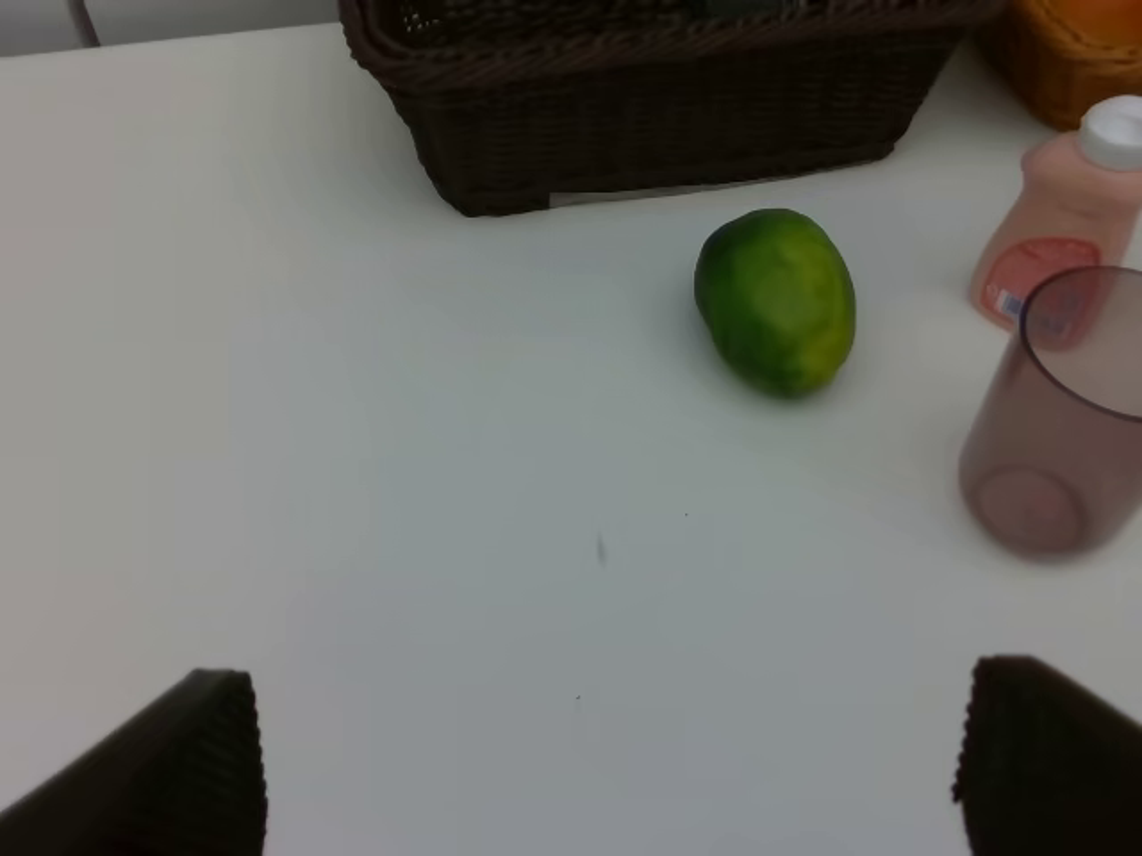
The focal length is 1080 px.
[request] Express the location of the pink white-capped bottle relative to the camera as a 3D vector in millimeters, with the axes being x right, y up, z backward.
[reply] (196, 86, -433)
[request] What is the camera-relative position of the translucent mauve cup, in millimeters, with the axes x right, y up, z backward?
[reply] (162, -5, -374)
